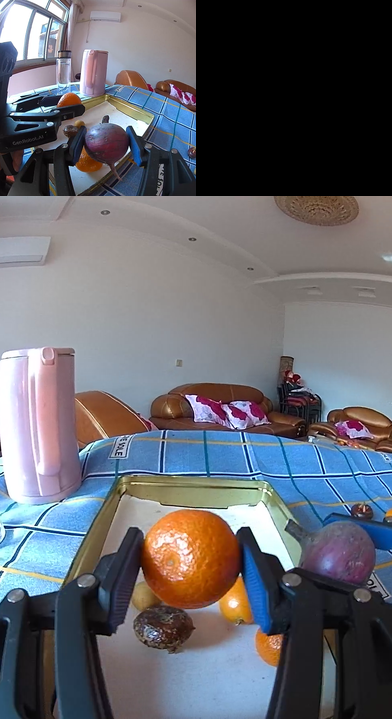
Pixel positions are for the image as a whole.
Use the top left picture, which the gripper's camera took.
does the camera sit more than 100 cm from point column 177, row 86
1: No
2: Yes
2
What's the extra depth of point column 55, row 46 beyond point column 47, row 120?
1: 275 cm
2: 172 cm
2
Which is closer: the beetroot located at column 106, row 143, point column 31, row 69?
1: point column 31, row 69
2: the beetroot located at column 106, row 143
2
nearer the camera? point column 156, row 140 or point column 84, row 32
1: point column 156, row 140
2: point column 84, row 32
1
